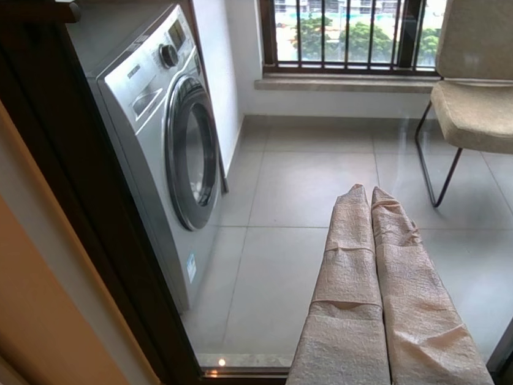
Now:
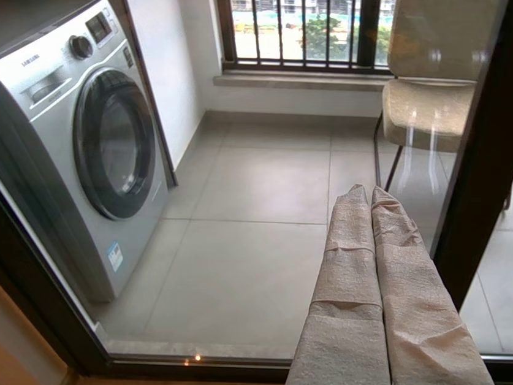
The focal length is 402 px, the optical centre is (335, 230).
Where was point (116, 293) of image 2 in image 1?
[190, 305]
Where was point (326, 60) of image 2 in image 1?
[368, 62]
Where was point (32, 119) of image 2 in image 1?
[137, 131]
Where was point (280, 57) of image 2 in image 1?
[321, 60]
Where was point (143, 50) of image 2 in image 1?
[204, 56]
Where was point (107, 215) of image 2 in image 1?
[188, 226]
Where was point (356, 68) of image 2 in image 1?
[397, 70]
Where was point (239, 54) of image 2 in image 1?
[280, 57]
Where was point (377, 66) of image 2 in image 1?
[418, 67]
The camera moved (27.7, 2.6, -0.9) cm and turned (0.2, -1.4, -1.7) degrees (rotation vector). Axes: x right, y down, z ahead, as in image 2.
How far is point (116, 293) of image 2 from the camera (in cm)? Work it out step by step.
Same point in image 1: (190, 305)
Lens distortion: small
Without the rotation = (190, 305) rotated by (-0.2, 1.4, 1.7) degrees = (199, 302)
Parallax in x = 199 − 116 = 83 px
Pixels from centre = 199 − 335 = -136 px
Depth = (focal length × move right − pixels from centre × move ahead) ÷ parallax = (402 × 27.7 − (-136) × (-0.9)) ÷ 83 = (11135.4 − 122.4) ÷ 83 = 11013 ÷ 83 = 132.7 cm
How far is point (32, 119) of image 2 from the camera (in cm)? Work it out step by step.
Same point in image 1: (137, 131)
Lens distortion: too large to triangulate
Estimated depth ≈ 88.7 cm
